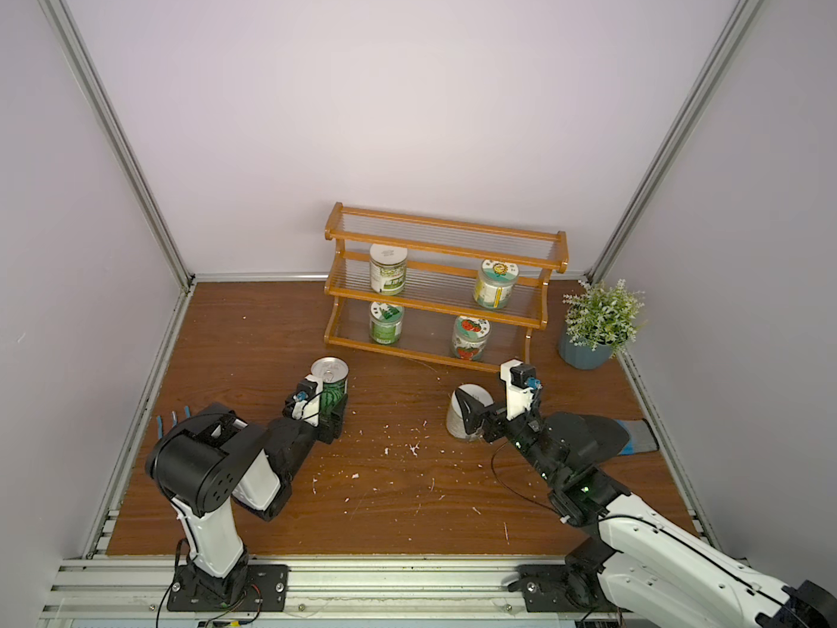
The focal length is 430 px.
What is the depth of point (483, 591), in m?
0.759
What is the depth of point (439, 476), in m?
0.876
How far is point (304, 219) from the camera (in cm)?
91.6
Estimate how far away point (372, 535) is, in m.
0.805
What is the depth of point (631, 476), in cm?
87.5
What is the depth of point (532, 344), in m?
1.028
